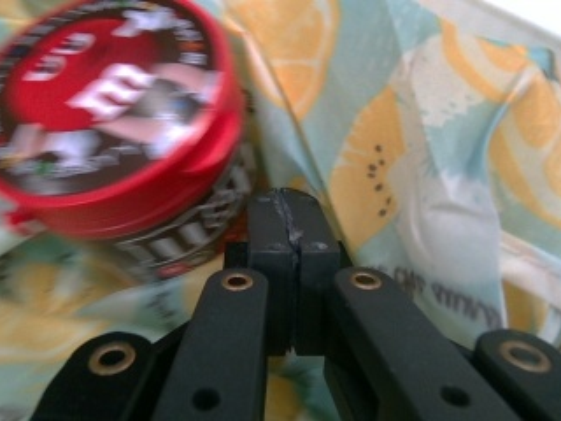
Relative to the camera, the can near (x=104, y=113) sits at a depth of 3.0 in.
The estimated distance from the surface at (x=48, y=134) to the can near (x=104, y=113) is 0.5 in.
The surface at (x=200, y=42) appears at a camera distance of 3.3 in.
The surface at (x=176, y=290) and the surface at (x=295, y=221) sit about 1.3 in from each other.
